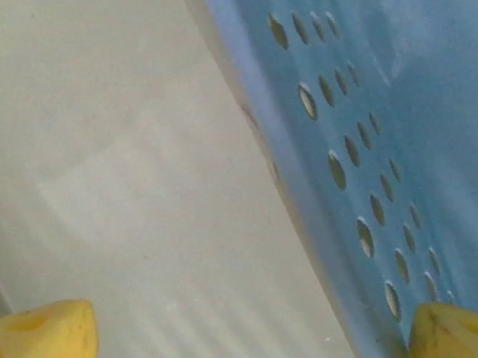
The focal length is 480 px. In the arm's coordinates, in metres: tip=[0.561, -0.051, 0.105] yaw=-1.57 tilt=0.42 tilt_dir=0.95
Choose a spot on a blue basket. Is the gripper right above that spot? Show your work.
Blue basket: at (426, 18)
Spot straight below the gripper: (329, 200)
Error right in the picture ≈ 0.027 m
Error up in the picture ≈ 0.062 m
Picture right, in the arm's axes = (cos(yaw), sin(yaw)) = (cos(-1.57), sin(-1.57)) = (0.001, -1.000)
Picture up, in the arm's axes = (-sin(yaw), cos(yaw)) = (1.000, 0.001)
Move = error right * picture right + error up * picture up = 0.027 * (0.001, -1.000) + 0.062 * (1.000, 0.001) = (0.062, -0.027) m
Goal = tip + move = (0.561, -0.051) + (0.062, -0.027) = (0.623, -0.078) m
Length of the move = sqrt(0.062^2 + (-0.027)^2) = 0.068 m
Lined up (within 0.02 m)? 0.068 >= 0.02, so no
